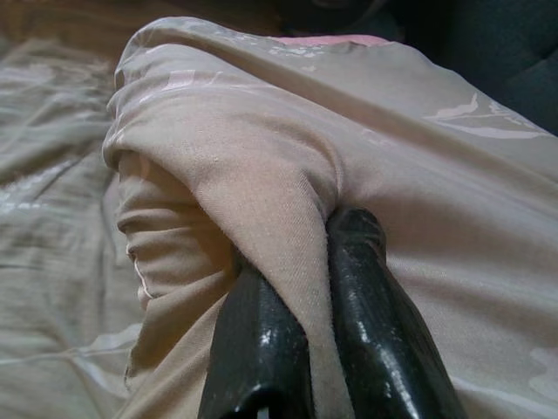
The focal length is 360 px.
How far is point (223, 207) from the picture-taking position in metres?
0.072

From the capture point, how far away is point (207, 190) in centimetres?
7.7

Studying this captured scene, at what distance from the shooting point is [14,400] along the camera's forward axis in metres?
0.261

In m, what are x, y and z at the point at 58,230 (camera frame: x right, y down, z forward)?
(-0.215, 0.017, 0.332)

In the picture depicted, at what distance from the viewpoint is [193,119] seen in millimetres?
107

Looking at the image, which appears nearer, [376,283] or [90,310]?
[376,283]

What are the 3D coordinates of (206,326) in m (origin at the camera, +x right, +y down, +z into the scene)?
(-0.020, 0.030, 0.090)

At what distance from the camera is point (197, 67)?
0.173 metres

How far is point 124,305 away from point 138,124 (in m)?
0.237

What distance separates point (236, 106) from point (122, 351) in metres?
0.265

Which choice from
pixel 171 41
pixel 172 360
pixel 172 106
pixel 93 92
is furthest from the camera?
pixel 93 92

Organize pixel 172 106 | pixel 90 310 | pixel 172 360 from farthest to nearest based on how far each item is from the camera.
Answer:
1. pixel 90 310
2. pixel 172 106
3. pixel 172 360

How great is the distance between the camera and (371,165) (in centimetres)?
10.6

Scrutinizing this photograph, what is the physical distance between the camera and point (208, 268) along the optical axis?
0.102 metres

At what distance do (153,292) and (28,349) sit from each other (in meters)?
0.246

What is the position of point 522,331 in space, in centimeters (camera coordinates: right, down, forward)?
(7.0, 3.5, 10.2)

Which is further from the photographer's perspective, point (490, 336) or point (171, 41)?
point (171, 41)

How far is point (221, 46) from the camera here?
0.217 metres

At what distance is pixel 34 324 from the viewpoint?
289mm

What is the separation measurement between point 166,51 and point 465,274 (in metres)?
0.202

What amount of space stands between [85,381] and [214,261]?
25.5cm

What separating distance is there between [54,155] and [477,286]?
413 millimetres

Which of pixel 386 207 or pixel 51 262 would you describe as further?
pixel 51 262
